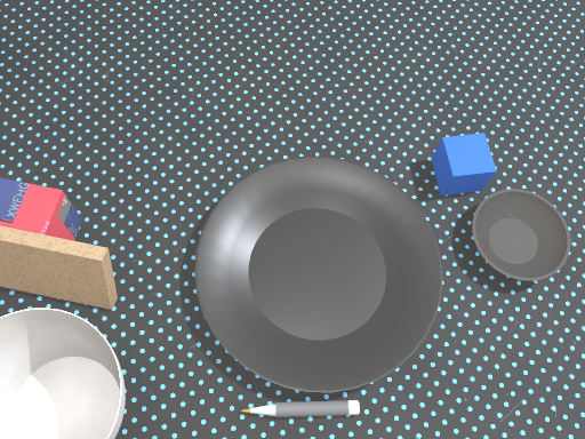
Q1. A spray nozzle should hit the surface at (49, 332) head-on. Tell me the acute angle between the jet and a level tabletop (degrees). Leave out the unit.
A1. 12

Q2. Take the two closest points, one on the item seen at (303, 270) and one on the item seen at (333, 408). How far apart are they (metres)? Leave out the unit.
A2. 0.015

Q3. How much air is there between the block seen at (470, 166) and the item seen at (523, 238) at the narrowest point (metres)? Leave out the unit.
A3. 0.014

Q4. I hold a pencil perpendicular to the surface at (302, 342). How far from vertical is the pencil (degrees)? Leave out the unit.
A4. 17

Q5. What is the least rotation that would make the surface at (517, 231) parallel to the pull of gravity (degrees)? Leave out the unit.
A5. 90

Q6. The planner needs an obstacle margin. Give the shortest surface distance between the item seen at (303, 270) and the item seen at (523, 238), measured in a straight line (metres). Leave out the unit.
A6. 0.038

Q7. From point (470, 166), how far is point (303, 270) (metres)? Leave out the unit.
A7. 0.198

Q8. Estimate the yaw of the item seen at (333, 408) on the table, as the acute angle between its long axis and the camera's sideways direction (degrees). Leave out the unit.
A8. 2

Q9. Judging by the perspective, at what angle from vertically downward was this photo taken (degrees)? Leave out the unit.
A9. 23

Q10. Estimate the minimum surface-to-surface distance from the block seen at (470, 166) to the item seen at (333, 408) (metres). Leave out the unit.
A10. 0.234

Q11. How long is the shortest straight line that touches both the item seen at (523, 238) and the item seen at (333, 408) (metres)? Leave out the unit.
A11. 0.184

